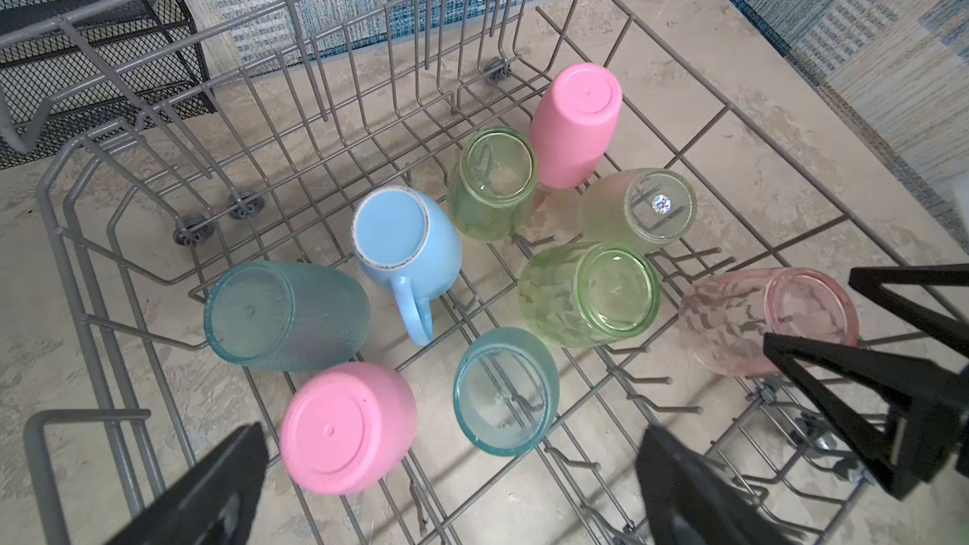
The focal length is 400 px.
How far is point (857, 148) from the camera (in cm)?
52.9
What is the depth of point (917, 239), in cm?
47.9
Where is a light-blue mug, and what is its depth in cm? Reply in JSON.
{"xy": [403, 232], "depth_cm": 27.6}
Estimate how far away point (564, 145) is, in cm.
35.4
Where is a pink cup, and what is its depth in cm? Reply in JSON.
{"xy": [348, 431], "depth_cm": 22.3}
